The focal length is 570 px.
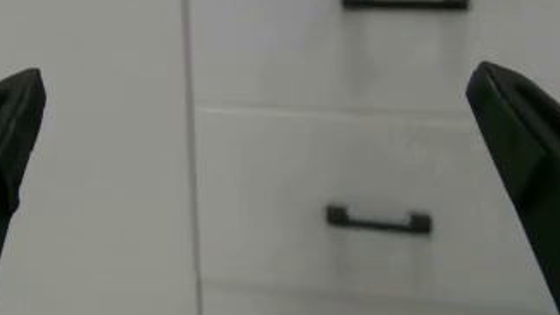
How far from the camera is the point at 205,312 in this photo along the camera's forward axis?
0.679m

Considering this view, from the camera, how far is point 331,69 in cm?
52.0

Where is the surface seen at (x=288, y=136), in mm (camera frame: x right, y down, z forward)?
(7, -21, 556)

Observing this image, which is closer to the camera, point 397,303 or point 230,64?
point 230,64

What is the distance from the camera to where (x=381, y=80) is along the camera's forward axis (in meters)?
0.522

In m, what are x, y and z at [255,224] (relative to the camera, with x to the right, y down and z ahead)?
(-0.027, 0.071, 0.610)

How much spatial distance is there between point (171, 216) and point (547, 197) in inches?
20.96

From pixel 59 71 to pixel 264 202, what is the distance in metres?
0.247

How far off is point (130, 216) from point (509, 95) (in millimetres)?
545

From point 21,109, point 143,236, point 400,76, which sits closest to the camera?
point 21,109

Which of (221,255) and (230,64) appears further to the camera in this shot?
(221,255)

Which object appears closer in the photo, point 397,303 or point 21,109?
point 21,109

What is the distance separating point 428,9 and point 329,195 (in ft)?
0.685

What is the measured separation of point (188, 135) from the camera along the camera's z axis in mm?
563

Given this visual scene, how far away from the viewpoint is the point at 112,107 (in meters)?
0.554

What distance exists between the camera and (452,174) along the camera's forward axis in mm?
563

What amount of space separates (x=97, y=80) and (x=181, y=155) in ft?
0.374

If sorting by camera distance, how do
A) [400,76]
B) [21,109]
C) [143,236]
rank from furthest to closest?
[143,236] > [400,76] > [21,109]

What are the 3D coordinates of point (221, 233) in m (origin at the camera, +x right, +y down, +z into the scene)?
(-0.065, 0.082, 0.619)

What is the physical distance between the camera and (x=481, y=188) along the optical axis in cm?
56.9

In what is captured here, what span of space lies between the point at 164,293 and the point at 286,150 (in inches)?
9.64

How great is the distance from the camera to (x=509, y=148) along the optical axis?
12.2cm

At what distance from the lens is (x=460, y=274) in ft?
2.042
